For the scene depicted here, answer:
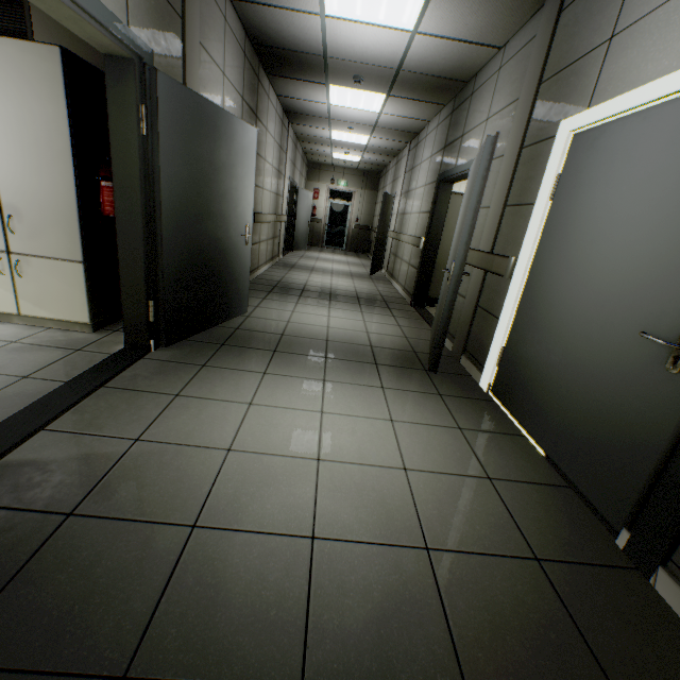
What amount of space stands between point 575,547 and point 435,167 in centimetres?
584

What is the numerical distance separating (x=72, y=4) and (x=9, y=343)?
92.6 inches

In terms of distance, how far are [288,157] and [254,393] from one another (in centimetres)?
796

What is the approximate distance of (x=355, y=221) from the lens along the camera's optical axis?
1470cm

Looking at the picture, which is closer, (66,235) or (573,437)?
(573,437)

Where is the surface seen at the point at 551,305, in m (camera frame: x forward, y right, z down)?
(2.37, 1.47, -0.24)

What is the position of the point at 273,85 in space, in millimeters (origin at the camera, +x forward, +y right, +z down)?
(5906, -1154, -4420)

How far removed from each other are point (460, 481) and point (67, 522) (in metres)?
1.86

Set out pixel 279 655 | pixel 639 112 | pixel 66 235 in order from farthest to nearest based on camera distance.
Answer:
pixel 66 235 > pixel 639 112 > pixel 279 655

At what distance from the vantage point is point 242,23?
4070mm

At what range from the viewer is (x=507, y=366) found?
2820mm

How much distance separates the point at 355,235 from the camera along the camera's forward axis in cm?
1492

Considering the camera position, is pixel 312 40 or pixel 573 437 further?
pixel 312 40

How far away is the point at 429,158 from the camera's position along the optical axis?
6305 millimetres

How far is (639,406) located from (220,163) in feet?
11.6

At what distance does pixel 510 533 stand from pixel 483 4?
4268 millimetres

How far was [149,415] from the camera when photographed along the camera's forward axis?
208cm

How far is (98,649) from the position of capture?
1003 mm

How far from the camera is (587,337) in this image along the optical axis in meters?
2.02

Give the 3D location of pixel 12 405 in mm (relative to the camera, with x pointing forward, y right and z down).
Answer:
(1988, -1917, 382)

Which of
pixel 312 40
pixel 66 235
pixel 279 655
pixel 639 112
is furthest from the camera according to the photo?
pixel 312 40

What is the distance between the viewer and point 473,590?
4.38 ft
